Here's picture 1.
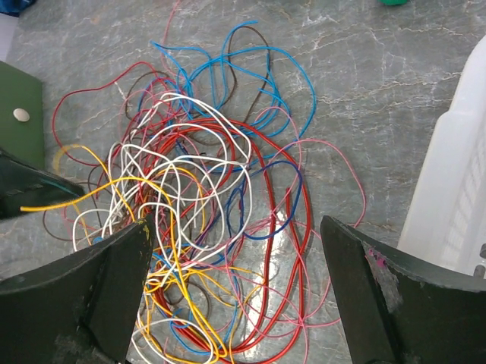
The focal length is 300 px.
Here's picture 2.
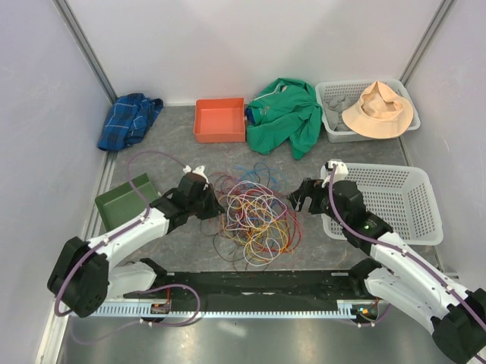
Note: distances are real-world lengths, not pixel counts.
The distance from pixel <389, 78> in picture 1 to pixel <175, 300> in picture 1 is 11.9 in.
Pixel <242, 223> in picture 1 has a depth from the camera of 11.6 in.
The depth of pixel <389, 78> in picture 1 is 10.2 in.
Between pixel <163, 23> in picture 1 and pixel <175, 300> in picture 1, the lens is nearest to pixel <175, 300> in picture 1.
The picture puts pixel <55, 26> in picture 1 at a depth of 20.8 in.
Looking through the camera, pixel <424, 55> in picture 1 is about 9.8 in away.
